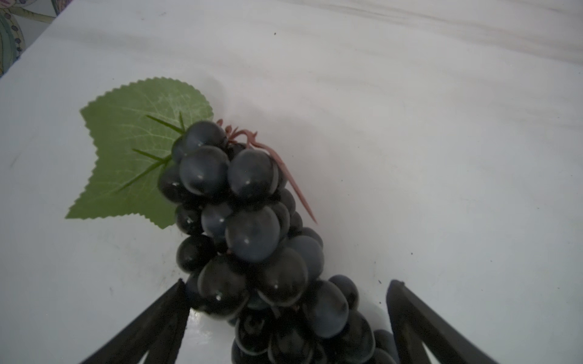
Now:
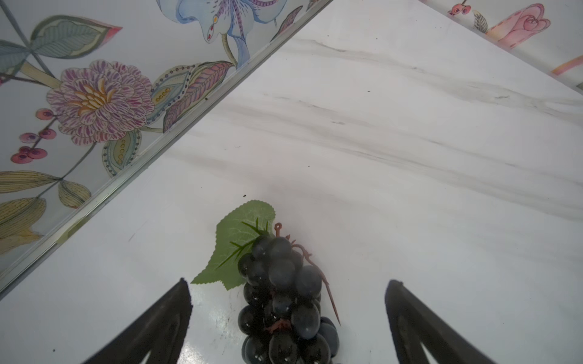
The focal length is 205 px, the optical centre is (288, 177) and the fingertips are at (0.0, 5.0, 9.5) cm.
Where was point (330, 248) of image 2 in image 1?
[305, 141]
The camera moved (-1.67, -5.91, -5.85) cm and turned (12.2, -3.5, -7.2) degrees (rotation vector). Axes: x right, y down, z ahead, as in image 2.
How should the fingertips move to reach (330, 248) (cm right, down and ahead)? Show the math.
Match in image 1: (305, 141)
Lens distortion: small, but non-square pixels can throw off triangulation
Depth ≈ 19.7 cm
Right of the camera ≈ 4.0 cm
Down from the camera ≈ 6.4 cm
From the fingertips = (right, down, depth) - fingertips = (4.0, 6.4, 19.7) - (0.0, 5.0, 9.5) = (4.0, 1.4, 10.2) cm
Between the fingers? no
